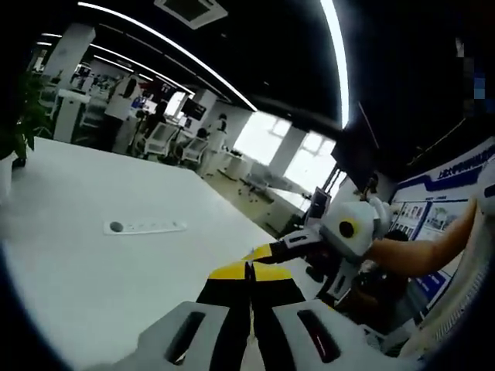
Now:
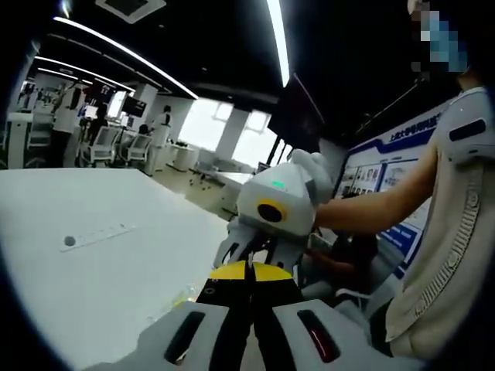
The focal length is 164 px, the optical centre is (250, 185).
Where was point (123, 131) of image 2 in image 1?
[180, 130]
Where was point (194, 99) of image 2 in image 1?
[253, 111]
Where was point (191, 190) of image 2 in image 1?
[239, 200]
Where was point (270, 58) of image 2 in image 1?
[330, 81]
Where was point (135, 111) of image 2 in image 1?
[194, 114]
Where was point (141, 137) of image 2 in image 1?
[198, 140]
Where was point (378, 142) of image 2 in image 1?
[426, 178]
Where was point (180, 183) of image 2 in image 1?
[229, 191]
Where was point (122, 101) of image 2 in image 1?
[181, 102]
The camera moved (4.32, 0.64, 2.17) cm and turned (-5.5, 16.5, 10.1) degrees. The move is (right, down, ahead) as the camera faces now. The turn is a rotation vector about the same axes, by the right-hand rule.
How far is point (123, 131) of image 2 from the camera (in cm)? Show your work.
Match in image 1: (180, 130)
Lens distortion: too large to triangulate
Depth by eye ≈ 259.0 cm
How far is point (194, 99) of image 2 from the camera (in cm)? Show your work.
Match in image 1: (253, 111)
Lens distortion: too large to triangulate
Depth by eye ≈ 521.7 cm
